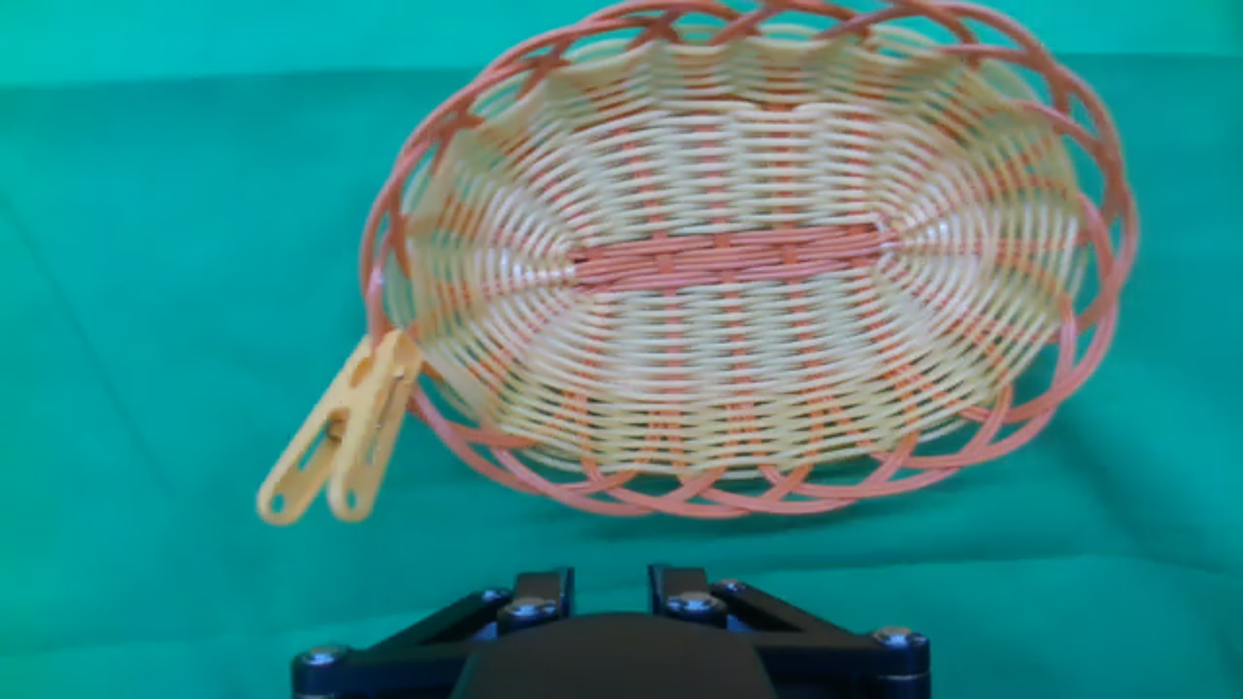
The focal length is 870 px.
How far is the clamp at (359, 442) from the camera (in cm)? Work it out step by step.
Physical span ≈ 2.4 cm
Endpoints: (312, 411), (389, 461)
Apparent span = √((389 − 312)² + (461 − 411)²) = 92 px
Depth = focal length × physical span / apparent span = 870 × 2.4 / 92 = 22.7 cm
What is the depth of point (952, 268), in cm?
28.0
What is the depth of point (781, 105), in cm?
27.3
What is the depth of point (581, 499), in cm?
26.6
